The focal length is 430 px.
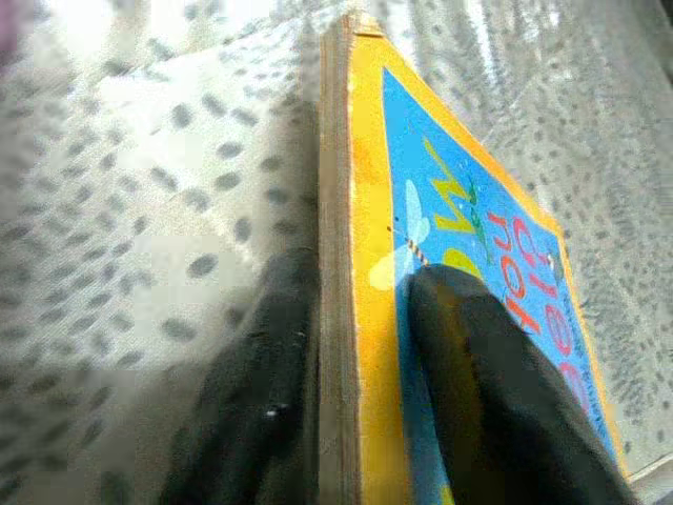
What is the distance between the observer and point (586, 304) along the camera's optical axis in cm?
21.6

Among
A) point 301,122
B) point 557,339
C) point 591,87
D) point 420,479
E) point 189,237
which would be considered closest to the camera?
point 420,479

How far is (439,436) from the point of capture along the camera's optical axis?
0.081m

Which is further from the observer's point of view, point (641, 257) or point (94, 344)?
point (641, 257)

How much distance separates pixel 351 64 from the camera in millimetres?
118

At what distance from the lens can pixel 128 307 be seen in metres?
0.094

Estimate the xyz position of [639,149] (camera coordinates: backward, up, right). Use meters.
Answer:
(-0.360, 0.085, 0.253)

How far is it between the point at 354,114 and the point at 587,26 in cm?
39.6

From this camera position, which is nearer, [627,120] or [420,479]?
[420,479]

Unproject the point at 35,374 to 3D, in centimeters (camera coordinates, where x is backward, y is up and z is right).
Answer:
(-8.2, -2.4, -5.8)

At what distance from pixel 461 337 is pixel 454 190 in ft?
0.266

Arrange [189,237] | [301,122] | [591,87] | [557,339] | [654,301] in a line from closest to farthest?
1. [189,237]
2. [301,122]
3. [557,339]
4. [654,301]
5. [591,87]

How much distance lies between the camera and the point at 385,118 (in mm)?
122

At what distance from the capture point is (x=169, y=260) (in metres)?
0.102

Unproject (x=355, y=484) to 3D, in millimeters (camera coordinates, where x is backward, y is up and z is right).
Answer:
(-73, -40, 3)

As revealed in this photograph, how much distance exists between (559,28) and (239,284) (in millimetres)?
355

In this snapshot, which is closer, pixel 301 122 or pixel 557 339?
pixel 301 122

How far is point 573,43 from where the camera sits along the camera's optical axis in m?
0.347

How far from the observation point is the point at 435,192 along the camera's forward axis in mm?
132

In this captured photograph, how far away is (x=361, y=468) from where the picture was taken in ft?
0.241

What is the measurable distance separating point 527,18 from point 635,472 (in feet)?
0.932

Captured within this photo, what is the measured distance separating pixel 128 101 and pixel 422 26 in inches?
6.04

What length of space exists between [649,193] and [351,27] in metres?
0.320
